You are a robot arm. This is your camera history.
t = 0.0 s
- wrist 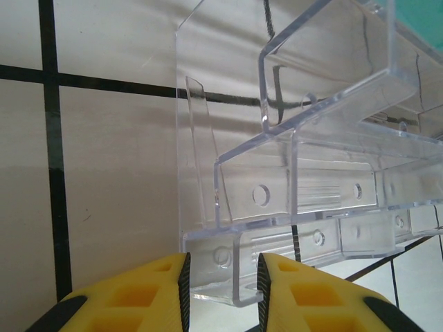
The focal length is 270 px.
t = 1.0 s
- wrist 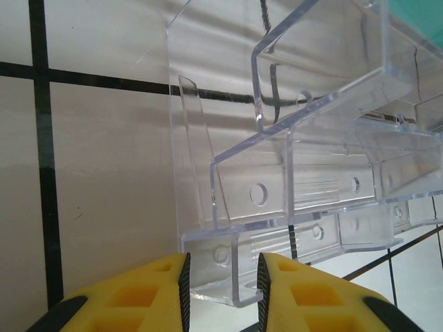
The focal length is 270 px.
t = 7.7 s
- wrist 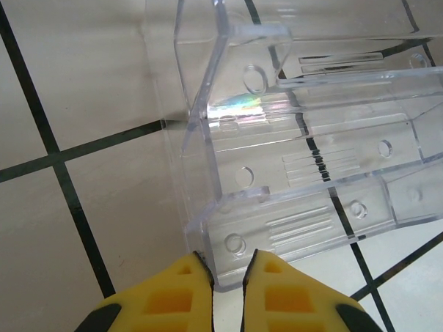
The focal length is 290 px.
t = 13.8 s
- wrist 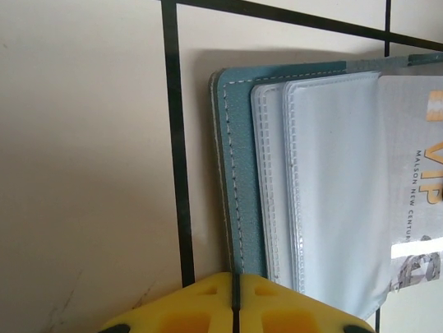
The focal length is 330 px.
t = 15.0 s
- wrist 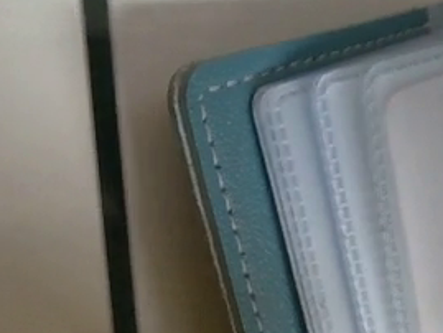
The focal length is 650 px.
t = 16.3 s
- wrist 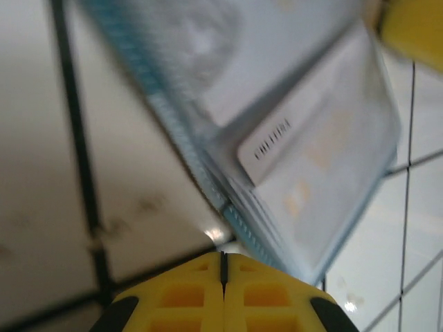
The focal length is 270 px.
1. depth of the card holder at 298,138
11.3 centimeters
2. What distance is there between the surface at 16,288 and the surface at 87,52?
5.7 centimeters
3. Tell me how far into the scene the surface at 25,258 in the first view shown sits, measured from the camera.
7.4 centimeters
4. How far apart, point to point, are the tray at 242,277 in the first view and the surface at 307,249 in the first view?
4.5 centimeters
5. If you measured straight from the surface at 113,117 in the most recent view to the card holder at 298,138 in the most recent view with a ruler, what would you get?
7.3 centimeters
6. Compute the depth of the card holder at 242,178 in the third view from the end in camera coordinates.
8.7 centimeters
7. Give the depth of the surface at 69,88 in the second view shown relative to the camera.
8.4 centimeters
